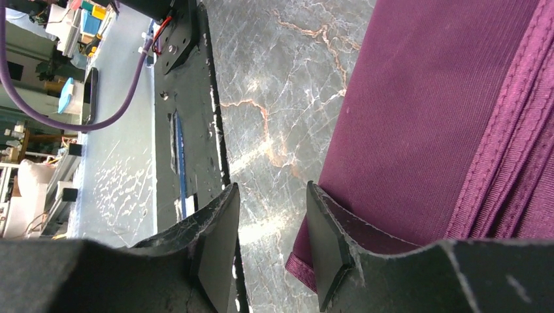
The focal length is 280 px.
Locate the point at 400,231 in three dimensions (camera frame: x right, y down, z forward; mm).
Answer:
(52, 31, 118)

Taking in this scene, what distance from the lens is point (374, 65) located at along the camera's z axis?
135 millimetres

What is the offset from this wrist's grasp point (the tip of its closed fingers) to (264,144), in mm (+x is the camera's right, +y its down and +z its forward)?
(-6, -26, 46)

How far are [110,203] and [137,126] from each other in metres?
0.126

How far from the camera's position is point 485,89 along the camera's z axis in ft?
0.336

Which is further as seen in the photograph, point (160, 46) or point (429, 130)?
point (160, 46)

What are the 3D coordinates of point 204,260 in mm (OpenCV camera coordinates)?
(-18, 26, 71)

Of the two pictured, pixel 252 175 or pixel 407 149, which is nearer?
pixel 407 149

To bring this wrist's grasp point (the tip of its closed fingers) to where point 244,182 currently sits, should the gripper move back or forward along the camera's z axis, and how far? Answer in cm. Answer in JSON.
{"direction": "forward", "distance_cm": 5.5}

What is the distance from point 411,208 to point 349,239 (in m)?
0.054

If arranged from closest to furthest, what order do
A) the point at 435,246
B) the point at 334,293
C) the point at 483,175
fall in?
the point at 435,246, the point at 334,293, the point at 483,175

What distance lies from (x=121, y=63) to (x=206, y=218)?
1.711 feet

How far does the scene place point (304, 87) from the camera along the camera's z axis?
178 mm

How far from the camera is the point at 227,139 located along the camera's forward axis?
0.230 meters

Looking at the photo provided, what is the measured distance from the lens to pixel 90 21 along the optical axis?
29.83 inches

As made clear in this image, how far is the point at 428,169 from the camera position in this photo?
0.371 feet

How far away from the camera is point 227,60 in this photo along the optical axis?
251 millimetres

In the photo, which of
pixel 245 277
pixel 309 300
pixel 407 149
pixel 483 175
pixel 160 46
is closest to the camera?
pixel 483 175

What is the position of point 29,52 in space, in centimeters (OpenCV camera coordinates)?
(-493.3, -210.7, 560.7)

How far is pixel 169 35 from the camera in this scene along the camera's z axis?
338 millimetres

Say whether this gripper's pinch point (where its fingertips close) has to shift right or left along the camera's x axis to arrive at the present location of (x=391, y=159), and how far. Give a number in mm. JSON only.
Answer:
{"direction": "right", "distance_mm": 53}

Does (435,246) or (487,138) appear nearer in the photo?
(435,246)

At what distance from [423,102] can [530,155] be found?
40 mm

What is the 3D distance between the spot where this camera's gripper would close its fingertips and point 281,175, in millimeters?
31

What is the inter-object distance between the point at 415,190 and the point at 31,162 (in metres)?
3.094

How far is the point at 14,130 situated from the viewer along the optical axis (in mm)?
4412

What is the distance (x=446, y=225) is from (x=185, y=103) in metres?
0.257
